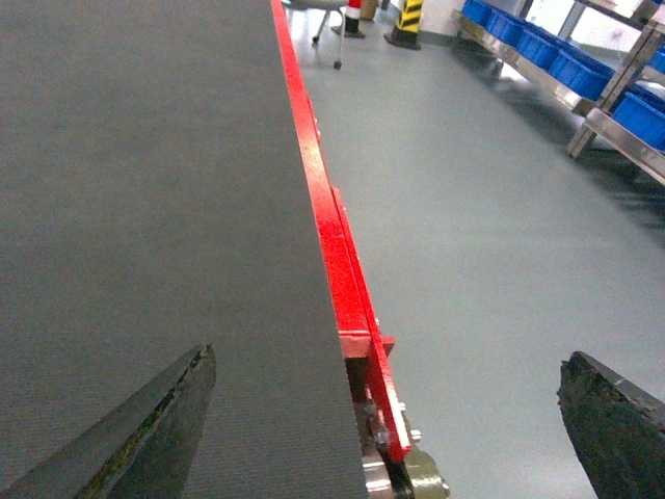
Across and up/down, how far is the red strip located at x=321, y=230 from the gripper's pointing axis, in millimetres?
left 33 millimetres, down 139 millimetres
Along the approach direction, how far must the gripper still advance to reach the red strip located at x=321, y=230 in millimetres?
approx. 346 millimetres
